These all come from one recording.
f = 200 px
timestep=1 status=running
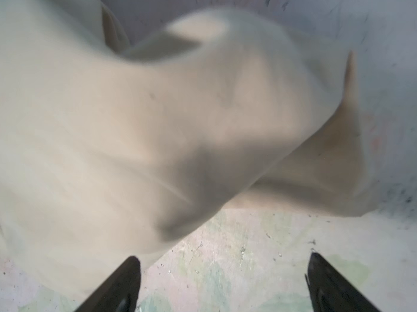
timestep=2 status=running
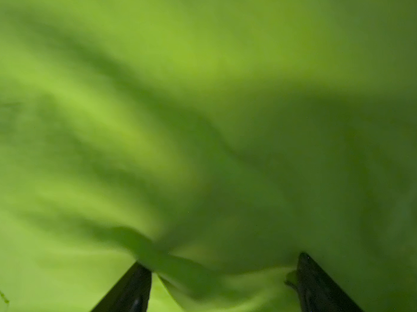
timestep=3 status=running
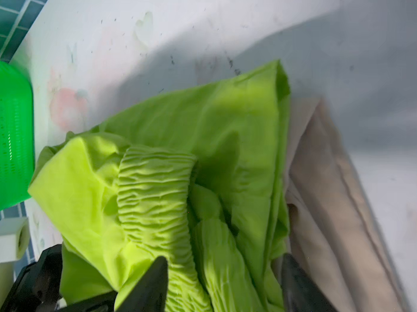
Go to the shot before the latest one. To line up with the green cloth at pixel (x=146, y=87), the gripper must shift left.
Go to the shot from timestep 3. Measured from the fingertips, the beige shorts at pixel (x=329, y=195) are 9.1 centimetres away.
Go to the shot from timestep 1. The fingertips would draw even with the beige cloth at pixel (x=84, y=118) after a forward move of 2.0 centimetres.
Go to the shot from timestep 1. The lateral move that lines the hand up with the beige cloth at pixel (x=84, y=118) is 5.6 centimetres to the left.
